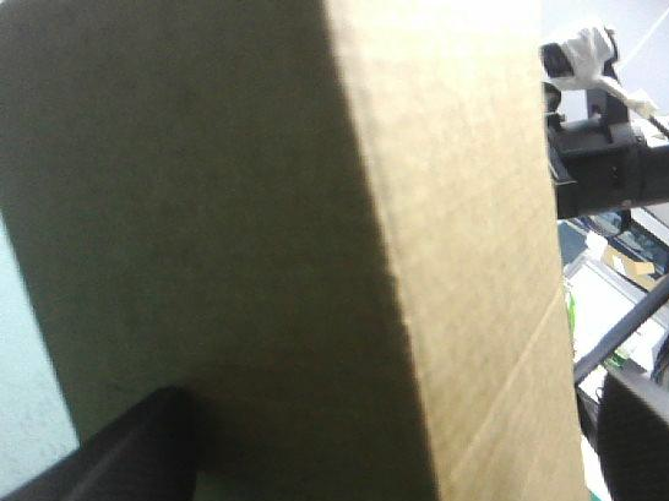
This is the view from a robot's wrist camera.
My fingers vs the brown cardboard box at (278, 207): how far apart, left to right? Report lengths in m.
Left by 0.018 m.
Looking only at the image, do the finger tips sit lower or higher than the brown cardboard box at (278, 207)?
Lower.
